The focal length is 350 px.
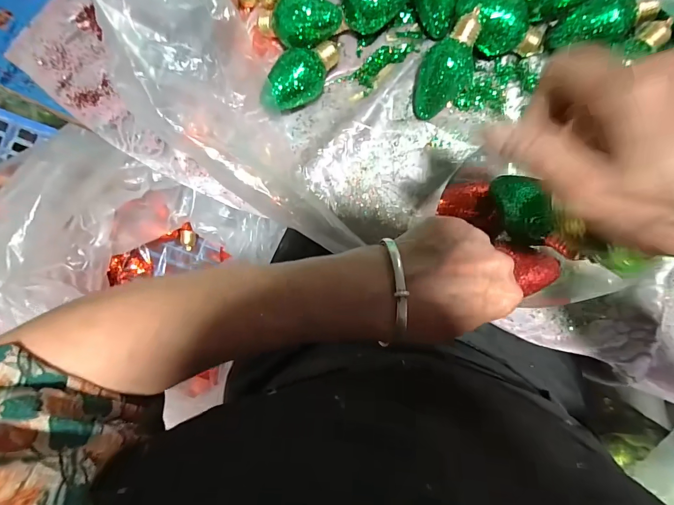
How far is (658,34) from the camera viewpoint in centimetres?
33.4

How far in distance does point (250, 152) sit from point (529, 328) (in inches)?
13.78

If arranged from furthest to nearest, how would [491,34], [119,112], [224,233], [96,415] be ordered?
[224,233]
[119,112]
[491,34]
[96,415]

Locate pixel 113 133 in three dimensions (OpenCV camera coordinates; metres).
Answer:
(-0.256, -0.136, 0.400)

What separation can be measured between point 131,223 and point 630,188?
2.049ft

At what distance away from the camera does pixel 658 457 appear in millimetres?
437

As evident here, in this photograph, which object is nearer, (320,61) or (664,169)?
(664,169)

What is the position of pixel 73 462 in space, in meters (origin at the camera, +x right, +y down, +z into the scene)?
(-0.104, 0.083, 0.138)

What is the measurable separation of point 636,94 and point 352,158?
0.895 ft

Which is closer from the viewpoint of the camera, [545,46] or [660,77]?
[660,77]

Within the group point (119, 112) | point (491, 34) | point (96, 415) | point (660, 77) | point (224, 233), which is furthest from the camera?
point (224, 233)

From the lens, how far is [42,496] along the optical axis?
12.7 cm

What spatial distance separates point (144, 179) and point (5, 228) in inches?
7.02

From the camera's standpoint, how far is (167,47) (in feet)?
0.998

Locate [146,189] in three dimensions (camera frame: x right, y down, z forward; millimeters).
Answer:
(-301, -100, 553)

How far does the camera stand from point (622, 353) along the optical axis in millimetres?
340

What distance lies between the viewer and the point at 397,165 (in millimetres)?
386

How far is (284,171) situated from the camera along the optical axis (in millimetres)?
385

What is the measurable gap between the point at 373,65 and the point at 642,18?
0.263 meters

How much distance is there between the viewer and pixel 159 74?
32.1 centimetres

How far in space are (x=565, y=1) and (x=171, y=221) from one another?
1.846ft

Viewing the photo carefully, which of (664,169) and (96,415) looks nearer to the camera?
(664,169)

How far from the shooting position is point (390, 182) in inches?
15.17
